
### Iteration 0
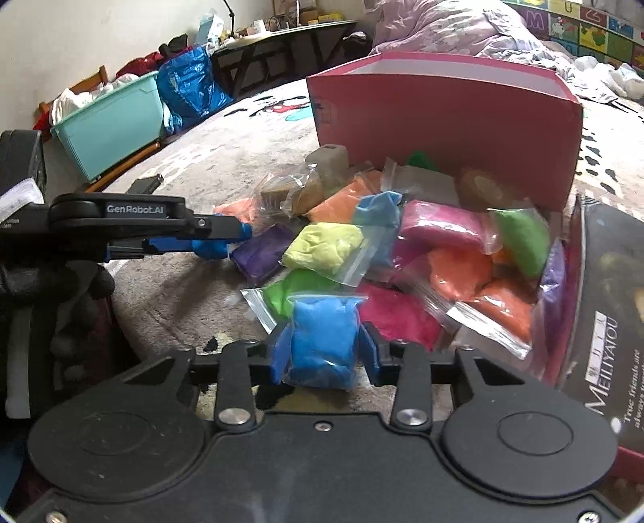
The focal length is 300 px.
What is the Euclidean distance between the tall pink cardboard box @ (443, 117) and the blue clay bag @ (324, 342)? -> 8.5 inches.
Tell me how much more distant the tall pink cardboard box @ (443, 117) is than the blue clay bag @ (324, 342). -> 4.2 inches.
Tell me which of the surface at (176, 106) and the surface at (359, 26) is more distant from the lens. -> The surface at (359, 26).
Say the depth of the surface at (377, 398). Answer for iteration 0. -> 5.8 inches.

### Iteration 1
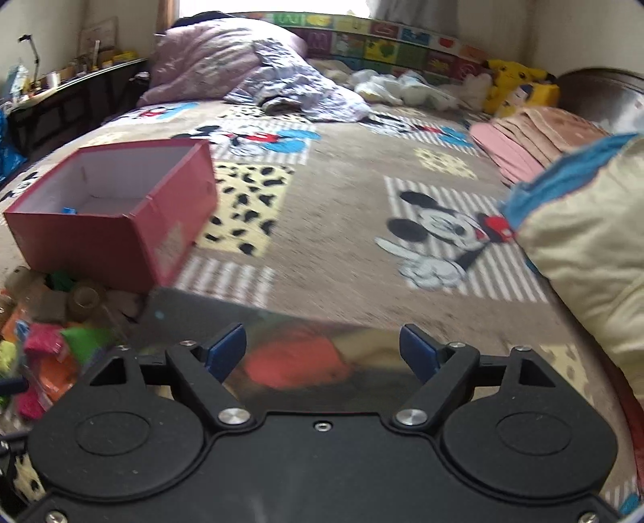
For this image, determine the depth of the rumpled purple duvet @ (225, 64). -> 38.2 inches.
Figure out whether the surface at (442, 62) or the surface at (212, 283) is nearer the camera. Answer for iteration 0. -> The surface at (212, 283).
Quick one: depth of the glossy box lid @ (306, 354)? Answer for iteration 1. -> 9.2 inches.
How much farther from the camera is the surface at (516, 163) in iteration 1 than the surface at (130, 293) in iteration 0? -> 15.3 inches.
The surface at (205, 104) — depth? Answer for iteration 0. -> 44.9 inches.
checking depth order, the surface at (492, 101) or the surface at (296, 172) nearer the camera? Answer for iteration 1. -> The surface at (296, 172).
